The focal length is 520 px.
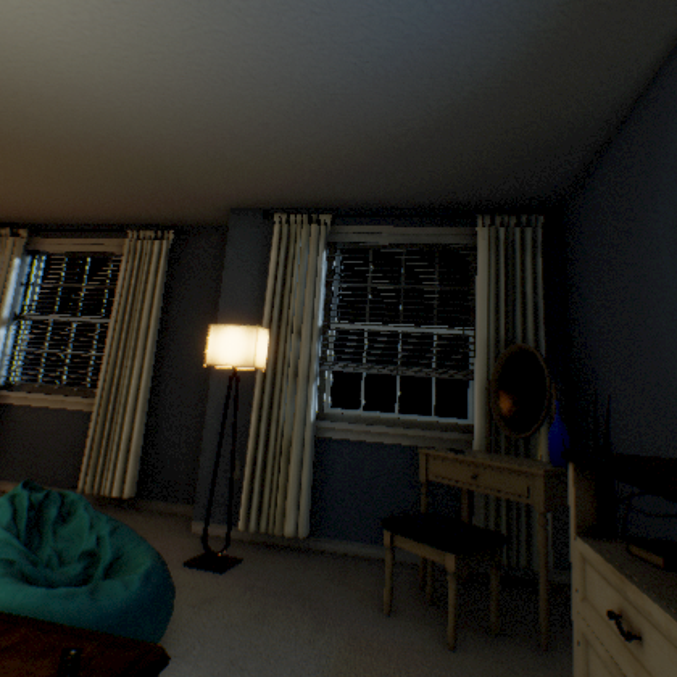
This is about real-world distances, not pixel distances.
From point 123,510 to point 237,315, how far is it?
1882mm

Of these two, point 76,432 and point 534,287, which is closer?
point 534,287

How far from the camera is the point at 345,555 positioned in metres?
3.69

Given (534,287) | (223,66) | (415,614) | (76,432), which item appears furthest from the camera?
(76,432)

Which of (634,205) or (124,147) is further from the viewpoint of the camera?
(124,147)

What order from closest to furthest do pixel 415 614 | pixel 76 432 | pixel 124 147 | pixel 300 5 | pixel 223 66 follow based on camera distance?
pixel 300 5
pixel 223 66
pixel 415 614
pixel 124 147
pixel 76 432

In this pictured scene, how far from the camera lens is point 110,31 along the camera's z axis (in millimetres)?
2061

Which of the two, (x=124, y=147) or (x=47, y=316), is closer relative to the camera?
(x=124, y=147)

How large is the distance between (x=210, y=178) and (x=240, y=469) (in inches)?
84.3

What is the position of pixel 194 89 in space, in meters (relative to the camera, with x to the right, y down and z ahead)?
(-0.74, -1.28, 2.47)

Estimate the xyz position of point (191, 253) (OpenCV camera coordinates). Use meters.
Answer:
(-1.38, -0.81, 4.68)

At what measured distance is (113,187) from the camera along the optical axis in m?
3.89

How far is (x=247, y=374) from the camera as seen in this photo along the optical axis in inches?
157

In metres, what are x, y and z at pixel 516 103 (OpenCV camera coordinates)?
(0.87, -1.17, 2.45)

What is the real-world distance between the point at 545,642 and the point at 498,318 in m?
1.83

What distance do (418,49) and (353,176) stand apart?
1360mm

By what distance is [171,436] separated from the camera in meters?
4.51

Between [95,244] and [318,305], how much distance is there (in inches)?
100

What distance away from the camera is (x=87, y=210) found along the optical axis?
4478mm

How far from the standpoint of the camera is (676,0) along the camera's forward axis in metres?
1.75

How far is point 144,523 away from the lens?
4.04m

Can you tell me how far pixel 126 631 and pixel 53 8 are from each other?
2.40 meters

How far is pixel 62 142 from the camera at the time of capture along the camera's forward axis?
316 cm
